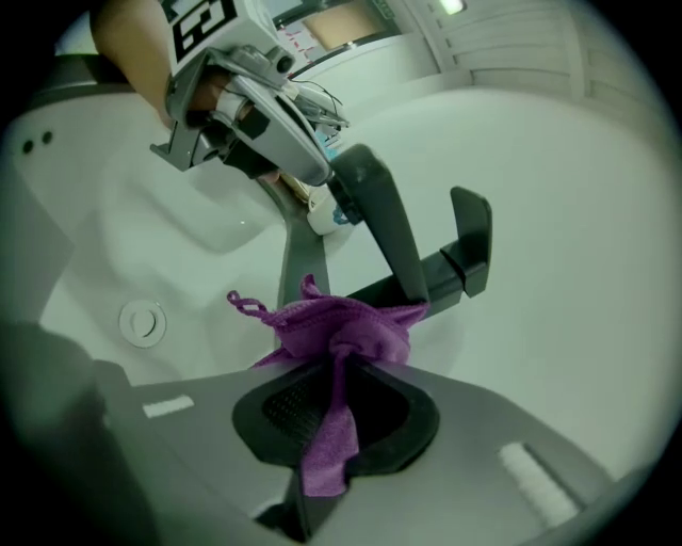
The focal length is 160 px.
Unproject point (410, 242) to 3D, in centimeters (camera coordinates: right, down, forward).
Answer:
(2.9, -1.2, 6.4)

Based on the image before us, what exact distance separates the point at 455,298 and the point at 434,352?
70 mm

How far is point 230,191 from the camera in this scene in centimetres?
24.7

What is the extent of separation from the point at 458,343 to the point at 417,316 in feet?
0.27

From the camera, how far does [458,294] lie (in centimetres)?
12.0

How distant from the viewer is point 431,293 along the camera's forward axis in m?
0.12

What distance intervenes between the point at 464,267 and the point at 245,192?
0.35 metres

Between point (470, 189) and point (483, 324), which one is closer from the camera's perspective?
point (483, 324)

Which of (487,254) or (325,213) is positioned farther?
(325,213)

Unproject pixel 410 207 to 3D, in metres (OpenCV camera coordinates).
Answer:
(0.135, -0.126, 0.290)

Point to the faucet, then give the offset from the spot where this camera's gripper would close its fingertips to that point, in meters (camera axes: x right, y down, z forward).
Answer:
(469,240), offset (0.110, -0.078, 0.003)

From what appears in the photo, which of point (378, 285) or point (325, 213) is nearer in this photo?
point (378, 285)

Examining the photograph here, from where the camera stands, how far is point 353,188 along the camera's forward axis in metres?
0.05

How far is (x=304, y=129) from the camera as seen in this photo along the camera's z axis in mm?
119

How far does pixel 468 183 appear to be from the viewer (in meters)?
0.24

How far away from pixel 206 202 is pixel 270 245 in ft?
0.48

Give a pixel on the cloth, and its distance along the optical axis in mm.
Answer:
[339,321], 110 mm

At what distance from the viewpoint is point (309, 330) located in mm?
110

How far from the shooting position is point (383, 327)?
107 millimetres
